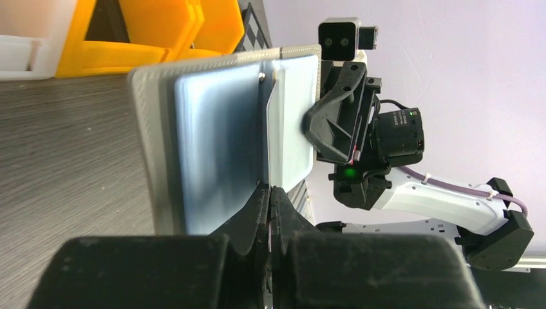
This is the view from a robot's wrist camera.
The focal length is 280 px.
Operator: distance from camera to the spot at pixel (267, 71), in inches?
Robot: roughly 6.1 inches
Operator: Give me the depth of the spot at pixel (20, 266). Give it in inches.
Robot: roughly 7.2 inches
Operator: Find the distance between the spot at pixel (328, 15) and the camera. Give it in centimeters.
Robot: roughly 69.7 centimeters
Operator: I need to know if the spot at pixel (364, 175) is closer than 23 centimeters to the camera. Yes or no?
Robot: no
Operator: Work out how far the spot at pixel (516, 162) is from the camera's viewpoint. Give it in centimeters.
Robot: roughly 69.1 centimeters
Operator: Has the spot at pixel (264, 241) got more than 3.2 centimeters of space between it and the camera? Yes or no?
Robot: yes
